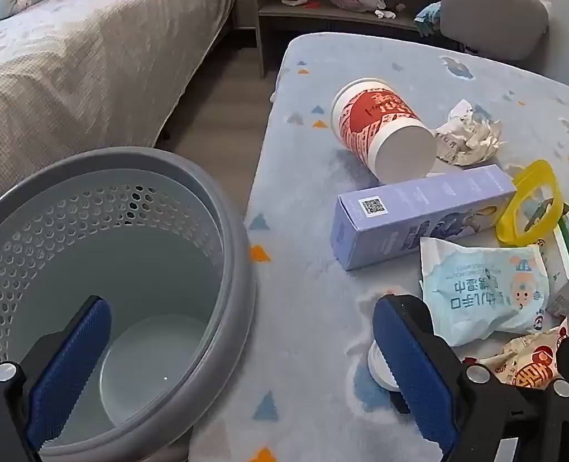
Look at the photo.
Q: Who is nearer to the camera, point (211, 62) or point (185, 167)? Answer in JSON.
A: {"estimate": "point (185, 167)"}
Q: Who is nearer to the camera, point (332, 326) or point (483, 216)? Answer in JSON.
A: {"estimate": "point (332, 326)"}
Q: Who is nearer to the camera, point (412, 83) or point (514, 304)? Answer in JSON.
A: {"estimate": "point (514, 304)"}
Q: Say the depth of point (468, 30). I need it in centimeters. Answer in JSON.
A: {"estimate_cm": 74.7}
